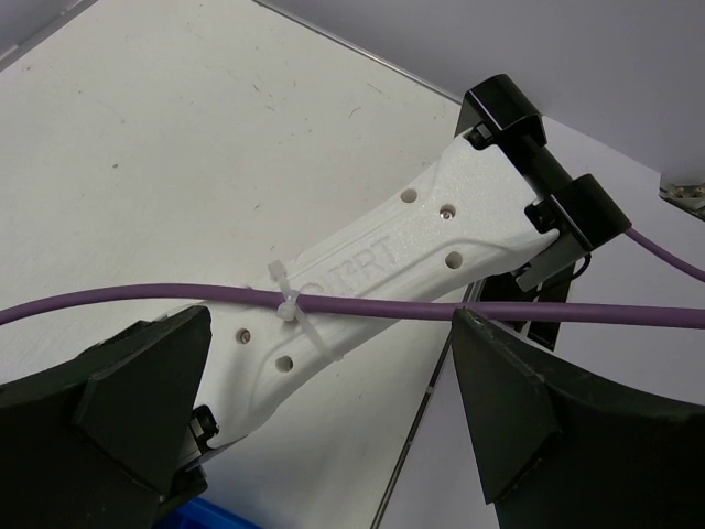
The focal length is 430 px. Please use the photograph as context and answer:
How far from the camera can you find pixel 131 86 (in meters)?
0.614

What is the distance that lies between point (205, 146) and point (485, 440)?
574 mm

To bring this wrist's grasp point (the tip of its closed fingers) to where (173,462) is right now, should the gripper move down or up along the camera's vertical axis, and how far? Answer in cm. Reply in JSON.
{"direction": "down", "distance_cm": 3.8}

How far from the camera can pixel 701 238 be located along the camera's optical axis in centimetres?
69.1

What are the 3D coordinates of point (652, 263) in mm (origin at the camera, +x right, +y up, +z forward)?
(469, 7, 650)

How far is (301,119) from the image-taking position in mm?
641

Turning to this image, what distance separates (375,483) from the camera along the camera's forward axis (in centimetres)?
46.1

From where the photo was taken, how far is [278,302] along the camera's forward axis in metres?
0.193

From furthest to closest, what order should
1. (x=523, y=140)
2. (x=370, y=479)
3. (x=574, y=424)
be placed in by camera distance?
(x=370, y=479), (x=523, y=140), (x=574, y=424)

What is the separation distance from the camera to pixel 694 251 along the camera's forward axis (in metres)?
0.678

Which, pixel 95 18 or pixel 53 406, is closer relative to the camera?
pixel 53 406

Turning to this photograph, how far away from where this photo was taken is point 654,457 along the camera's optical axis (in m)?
0.052

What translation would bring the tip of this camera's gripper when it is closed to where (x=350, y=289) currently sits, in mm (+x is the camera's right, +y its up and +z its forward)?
(8, 8, 43)

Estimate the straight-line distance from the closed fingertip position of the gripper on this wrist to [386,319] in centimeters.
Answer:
5.5

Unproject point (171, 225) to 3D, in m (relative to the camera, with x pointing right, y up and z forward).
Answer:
(-0.216, 0.054, 0.538)

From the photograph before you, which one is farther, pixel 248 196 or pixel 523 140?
pixel 248 196

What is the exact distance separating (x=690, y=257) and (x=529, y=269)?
62.0cm

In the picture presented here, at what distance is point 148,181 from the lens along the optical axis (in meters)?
0.558

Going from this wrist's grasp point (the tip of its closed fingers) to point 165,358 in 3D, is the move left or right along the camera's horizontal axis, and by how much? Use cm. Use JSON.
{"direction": "left", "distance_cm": 4.2}

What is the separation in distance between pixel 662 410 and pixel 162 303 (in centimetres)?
50.6

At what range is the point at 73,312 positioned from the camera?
0.477 meters

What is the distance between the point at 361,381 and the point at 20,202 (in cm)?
46.4

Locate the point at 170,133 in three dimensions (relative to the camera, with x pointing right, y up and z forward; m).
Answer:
(-0.240, 0.186, 0.593)

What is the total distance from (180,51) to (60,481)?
0.719 meters

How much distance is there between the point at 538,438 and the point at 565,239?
0.134 metres

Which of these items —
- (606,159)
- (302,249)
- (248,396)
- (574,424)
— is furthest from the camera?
(606,159)
